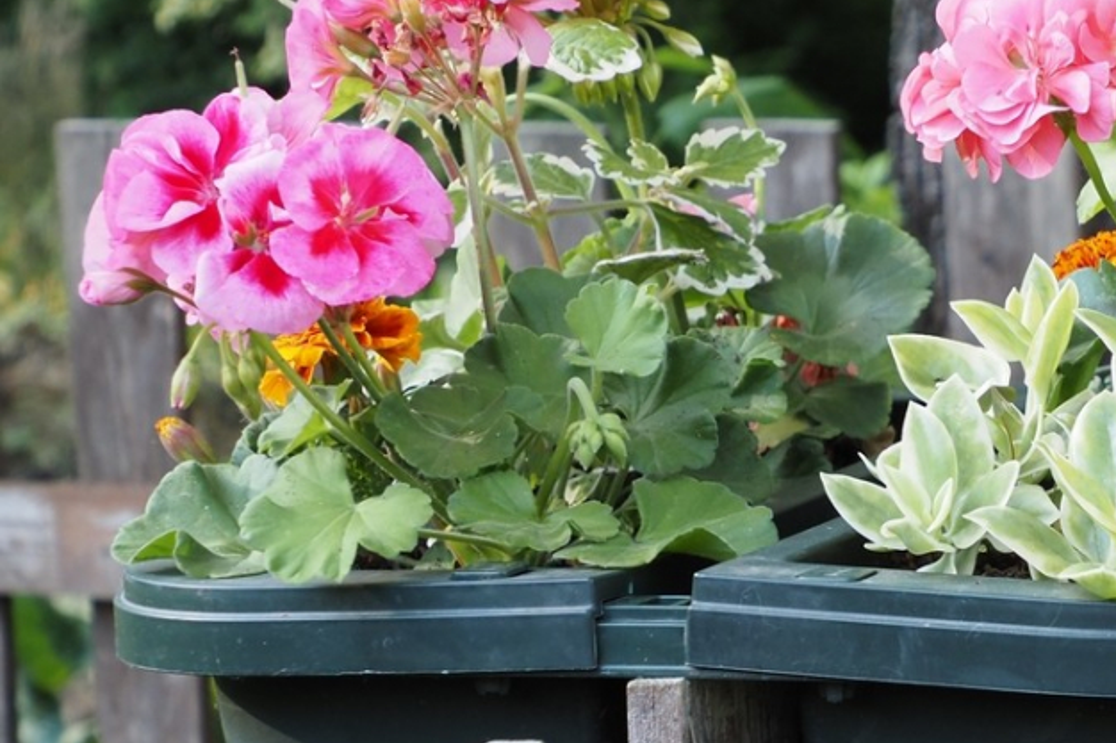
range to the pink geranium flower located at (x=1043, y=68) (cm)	118
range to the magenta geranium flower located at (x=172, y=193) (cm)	111
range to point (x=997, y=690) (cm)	108
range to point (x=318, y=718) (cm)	116
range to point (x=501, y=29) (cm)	118
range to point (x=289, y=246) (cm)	109
